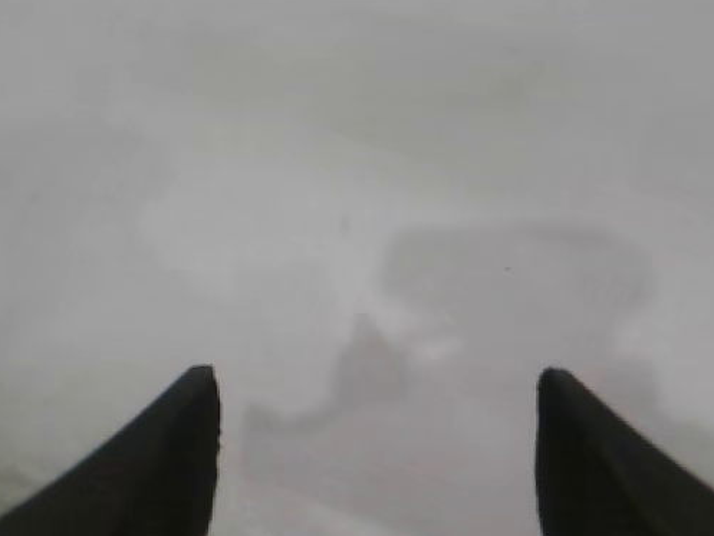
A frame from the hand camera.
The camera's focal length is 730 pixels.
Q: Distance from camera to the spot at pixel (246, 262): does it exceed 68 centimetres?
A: no
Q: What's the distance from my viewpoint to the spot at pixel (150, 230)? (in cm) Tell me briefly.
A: The camera is 30.6 centimetres from the spot at pixel (150, 230).
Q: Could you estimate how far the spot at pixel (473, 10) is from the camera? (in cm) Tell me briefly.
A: 29.1 centimetres or so.
